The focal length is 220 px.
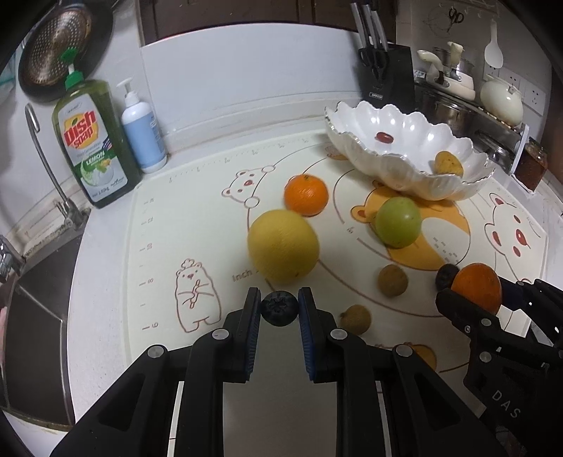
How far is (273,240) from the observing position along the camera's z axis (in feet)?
0.477

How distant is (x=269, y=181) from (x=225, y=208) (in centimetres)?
7.2

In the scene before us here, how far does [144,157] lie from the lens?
31.4 centimetres

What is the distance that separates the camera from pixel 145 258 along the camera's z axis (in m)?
0.206

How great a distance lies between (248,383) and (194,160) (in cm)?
35.2

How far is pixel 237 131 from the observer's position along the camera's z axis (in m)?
0.418

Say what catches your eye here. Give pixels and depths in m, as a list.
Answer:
- dark plum [445, 276]: 0.146 m
- big yellow fruit [283, 246]: 0.144 m
- blueberry [279, 308]: 0.115 m

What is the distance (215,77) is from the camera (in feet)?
1.078

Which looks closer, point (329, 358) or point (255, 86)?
point (329, 358)

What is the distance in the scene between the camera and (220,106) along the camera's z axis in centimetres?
37.9

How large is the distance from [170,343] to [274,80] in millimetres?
501

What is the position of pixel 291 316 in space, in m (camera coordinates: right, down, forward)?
(0.007, 0.043, 0.115)

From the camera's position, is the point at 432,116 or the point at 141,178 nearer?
the point at 141,178

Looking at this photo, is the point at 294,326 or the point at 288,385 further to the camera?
the point at 294,326

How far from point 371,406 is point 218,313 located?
0.144 m

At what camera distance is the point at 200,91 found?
33.7 cm

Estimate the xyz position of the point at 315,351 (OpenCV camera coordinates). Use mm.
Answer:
(13, 41, 70)

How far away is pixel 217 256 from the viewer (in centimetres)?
20.2
